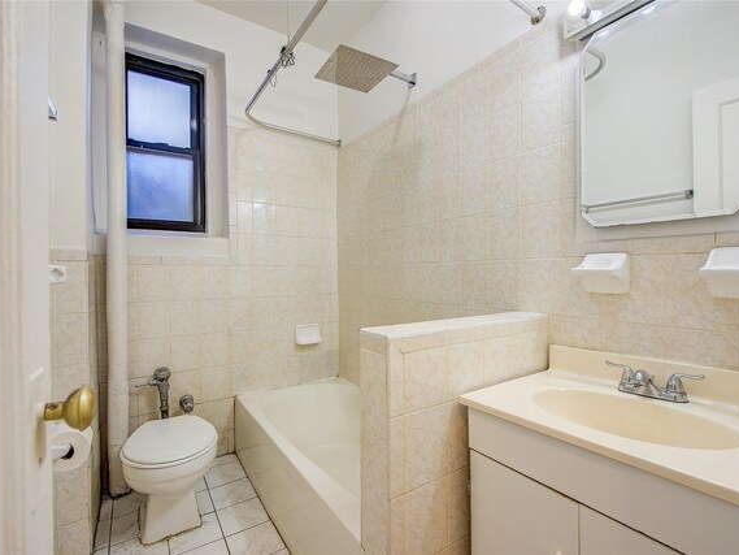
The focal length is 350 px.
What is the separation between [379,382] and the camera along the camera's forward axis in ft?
3.22

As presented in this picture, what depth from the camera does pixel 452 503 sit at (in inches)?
42.8

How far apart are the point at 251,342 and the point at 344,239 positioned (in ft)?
3.20

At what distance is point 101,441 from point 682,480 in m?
2.51

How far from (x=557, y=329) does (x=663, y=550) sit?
2.49ft

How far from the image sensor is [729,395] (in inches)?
36.8

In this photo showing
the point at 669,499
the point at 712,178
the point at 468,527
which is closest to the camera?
the point at 669,499

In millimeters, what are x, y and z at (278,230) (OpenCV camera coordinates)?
(-632, -329, 2488)

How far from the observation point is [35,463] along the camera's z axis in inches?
14.7

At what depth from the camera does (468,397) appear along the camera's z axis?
3.49ft

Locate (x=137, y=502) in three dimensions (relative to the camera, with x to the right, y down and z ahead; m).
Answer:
(-1.23, 1.19, 1.91)

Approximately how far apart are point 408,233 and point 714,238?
4.35ft

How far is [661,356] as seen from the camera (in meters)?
1.07

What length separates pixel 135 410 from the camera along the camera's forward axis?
2072 millimetres

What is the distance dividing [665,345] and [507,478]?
2.14 feet

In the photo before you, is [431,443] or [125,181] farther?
[125,181]

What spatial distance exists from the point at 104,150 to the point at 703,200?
2.74 m

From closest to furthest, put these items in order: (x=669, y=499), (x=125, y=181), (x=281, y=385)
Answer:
(x=669, y=499) → (x=125, y=181) → (x=281, y=385)

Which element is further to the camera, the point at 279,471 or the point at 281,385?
the point at 281,385

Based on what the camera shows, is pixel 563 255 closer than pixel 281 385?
Yes

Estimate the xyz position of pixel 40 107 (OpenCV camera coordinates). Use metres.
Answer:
(-0.37, -0.19, 0.41)

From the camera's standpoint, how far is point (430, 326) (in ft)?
3.60

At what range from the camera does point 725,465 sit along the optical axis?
658 mm
